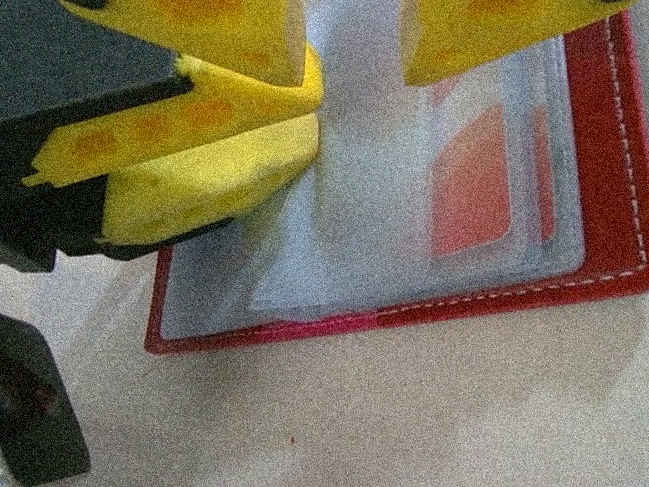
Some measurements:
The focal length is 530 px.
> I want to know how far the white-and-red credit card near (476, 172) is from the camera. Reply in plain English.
The distance between the lens and the white-and-red credit card near (476, 172) is 4.2 inches.
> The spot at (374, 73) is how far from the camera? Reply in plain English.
The camera's distance to the spot at (374, 73) comes out to 5.4 inches.
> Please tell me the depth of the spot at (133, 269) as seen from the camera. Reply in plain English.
The camera depth at the spot at (133, 269) is 8.5 inches.
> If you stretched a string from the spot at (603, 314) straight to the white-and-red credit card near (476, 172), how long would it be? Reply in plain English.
The spot at (603, 314) and the white-and-red credit card near (476, 172) are 1.5 inches apart.
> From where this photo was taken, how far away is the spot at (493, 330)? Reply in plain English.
The camera depth at the spot at (493, 330) is 3.9 inches.
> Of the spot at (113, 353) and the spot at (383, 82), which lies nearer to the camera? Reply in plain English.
Comparing the spot at (113, 353) and the spot at (383, 82), the smaller distance from the camera belongs to the spot at (383, 82).
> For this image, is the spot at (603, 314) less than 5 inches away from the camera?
Yep.
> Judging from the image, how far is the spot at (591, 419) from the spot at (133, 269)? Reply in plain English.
Taking depth into account, the spot at (591, 419) and the spot at (133, 269) are 7.1 inches apart.
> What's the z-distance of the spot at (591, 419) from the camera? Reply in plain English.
The distance between the lens and the spot at (591, 419) is 3.2 inches.
